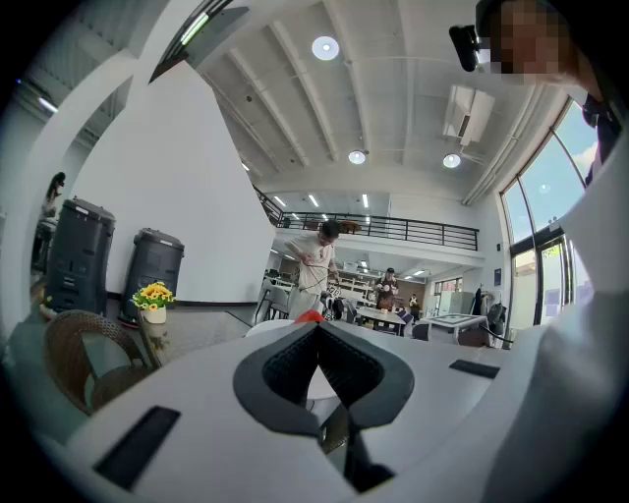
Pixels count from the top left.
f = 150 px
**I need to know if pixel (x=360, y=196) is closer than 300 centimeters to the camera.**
no

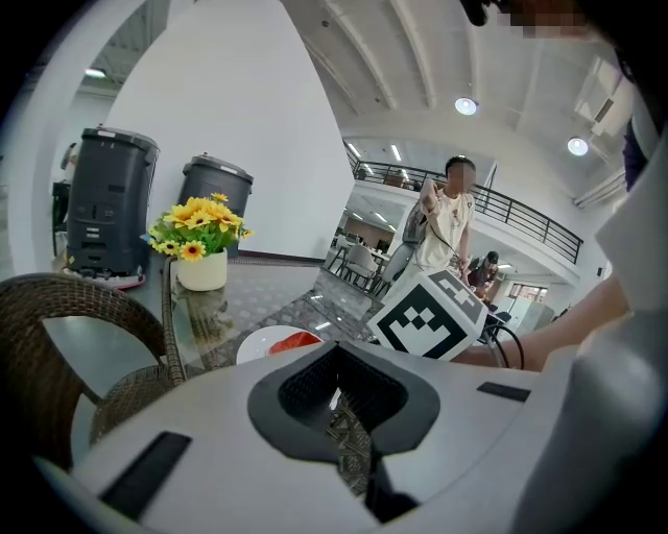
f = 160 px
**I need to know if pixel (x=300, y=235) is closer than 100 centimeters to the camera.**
no

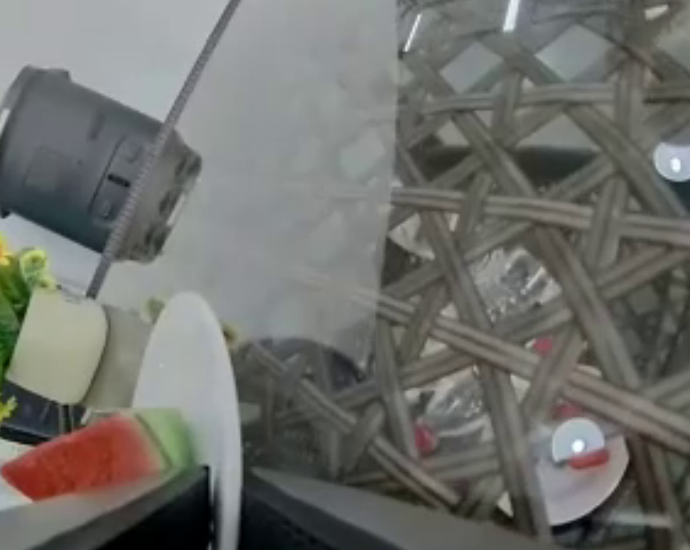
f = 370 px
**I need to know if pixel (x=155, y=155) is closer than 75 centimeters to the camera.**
yes

